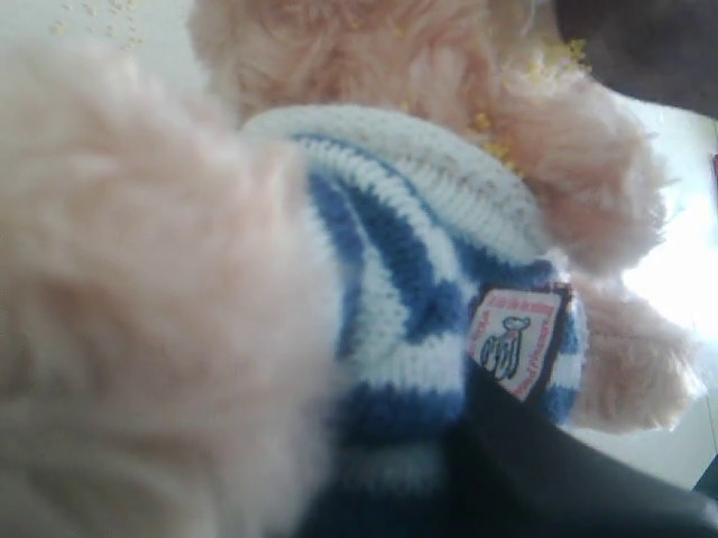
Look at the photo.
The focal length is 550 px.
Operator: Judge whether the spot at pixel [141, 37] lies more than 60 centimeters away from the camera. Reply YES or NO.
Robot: NO.
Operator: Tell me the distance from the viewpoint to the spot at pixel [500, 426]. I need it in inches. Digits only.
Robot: 2.8
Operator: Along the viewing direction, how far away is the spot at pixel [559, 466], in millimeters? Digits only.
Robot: 64
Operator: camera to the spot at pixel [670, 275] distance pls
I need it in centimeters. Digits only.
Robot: 72.3
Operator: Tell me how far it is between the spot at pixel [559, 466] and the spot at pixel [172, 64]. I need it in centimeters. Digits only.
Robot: 24.2
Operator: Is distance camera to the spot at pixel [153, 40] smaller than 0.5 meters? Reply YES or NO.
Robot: YES.
